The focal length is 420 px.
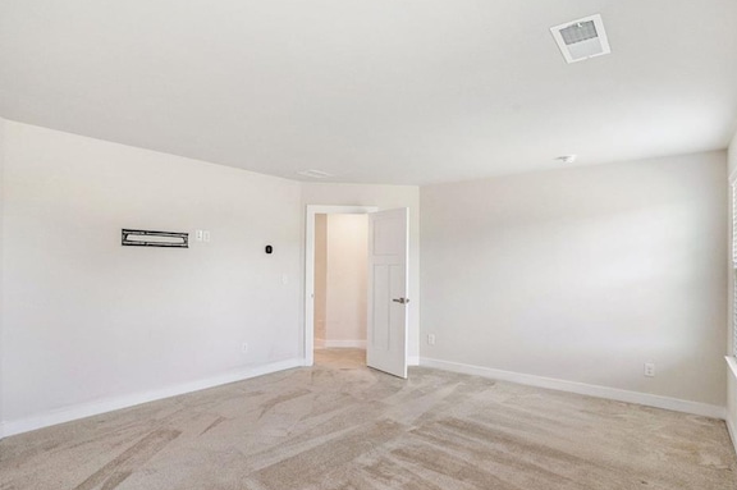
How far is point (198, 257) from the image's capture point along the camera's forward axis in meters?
4.40

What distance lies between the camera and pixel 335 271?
7.03m

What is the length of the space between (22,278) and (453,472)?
137 inches

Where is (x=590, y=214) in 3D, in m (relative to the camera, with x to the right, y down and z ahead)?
(2.32, -0.32, 4.46)

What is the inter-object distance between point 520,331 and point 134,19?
454cm

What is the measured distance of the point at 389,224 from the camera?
5251mm

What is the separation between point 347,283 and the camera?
23.0ft

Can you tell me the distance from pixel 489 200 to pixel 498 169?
1.80ft

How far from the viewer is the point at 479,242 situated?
5.20 meters

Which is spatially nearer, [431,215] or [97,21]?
[97,21]

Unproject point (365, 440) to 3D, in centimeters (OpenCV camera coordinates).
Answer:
(-3, 147, 311)

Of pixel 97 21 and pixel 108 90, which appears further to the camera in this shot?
pixel 108 90

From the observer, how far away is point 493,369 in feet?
16.4

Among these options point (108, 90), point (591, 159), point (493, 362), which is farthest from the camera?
point (493, 362)

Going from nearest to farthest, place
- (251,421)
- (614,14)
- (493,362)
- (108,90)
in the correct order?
(614,14) → (108,90) → (251,421) → (493,362)

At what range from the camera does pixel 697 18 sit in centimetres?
183

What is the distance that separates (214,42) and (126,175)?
2.38m

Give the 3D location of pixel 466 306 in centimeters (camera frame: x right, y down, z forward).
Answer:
(122, 77, 525)

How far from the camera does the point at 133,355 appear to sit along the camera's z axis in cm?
384

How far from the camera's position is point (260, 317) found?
4.98 m

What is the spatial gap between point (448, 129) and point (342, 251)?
4034 mm

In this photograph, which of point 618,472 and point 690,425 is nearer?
point 618,472

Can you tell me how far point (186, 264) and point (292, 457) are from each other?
7.75ft
